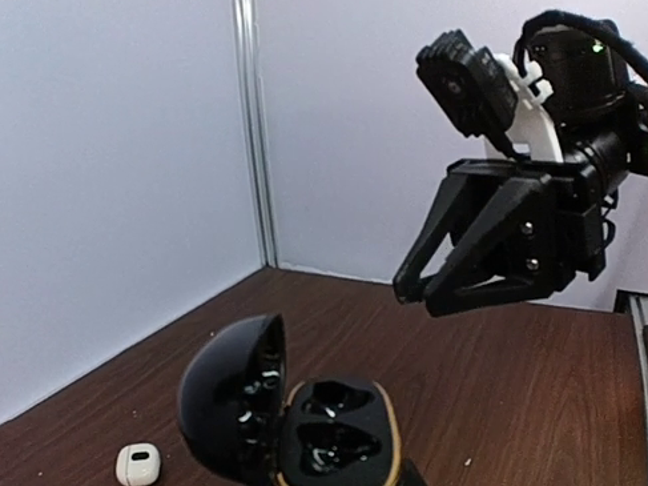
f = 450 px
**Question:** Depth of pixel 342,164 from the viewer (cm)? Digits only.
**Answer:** 83.6

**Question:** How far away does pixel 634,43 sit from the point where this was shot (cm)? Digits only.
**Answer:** 50.9

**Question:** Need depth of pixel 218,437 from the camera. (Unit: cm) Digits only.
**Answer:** 6.6

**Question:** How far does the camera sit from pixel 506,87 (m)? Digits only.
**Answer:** 0.199

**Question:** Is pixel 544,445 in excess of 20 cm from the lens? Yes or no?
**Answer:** yes

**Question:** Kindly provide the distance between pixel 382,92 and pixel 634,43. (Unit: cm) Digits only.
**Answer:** 43.1

